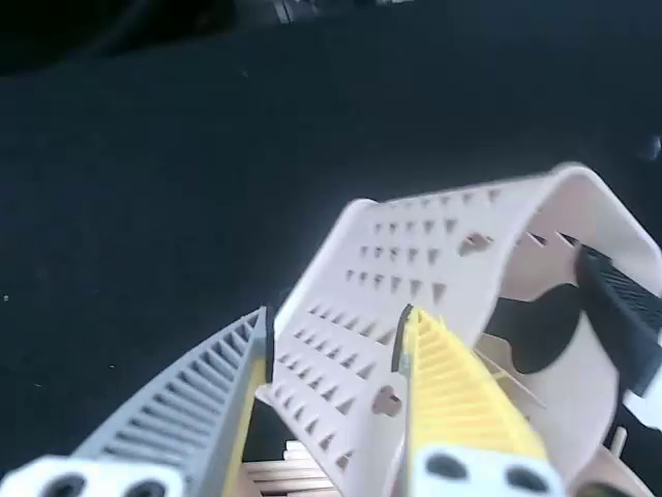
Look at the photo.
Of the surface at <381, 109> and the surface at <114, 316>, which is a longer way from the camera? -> The surface at <381, 109>.
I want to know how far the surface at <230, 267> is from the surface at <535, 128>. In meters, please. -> 0.258 meters.
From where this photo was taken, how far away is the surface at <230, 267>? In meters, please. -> 0.329 meters.
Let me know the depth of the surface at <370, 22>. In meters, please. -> 0.387 meters.
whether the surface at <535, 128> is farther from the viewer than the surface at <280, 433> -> Yes.
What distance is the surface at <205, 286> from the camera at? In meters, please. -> 0.325 meters.
